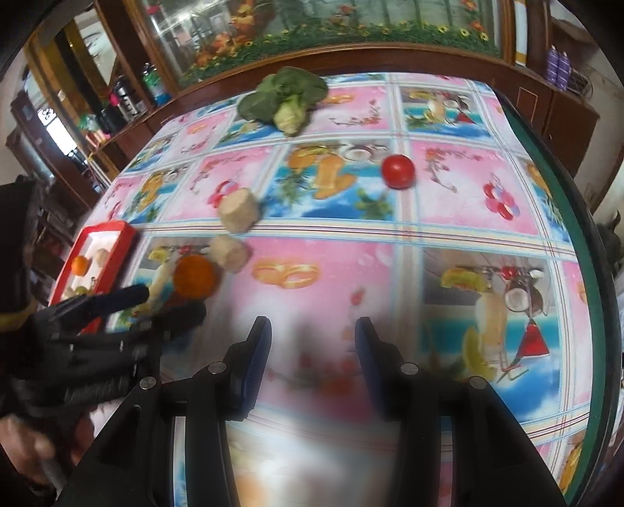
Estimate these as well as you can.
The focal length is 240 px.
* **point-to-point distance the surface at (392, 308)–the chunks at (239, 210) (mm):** 137
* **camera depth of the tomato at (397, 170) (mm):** 179
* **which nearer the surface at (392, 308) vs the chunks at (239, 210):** surface at (392, 308)
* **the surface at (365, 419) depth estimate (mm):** 114
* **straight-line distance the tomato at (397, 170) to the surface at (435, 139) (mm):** 110
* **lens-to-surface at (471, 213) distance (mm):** 165
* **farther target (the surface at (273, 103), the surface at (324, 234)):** surface at (273, 103)
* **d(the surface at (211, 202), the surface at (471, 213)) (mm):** 258
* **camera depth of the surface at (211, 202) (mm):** 245
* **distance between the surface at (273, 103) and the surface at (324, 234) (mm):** 202
